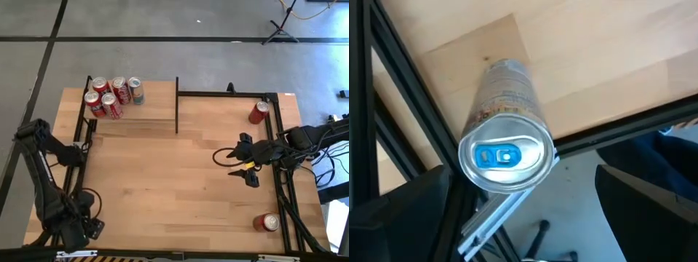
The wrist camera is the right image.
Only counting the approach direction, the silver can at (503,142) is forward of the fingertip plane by 0.014m.
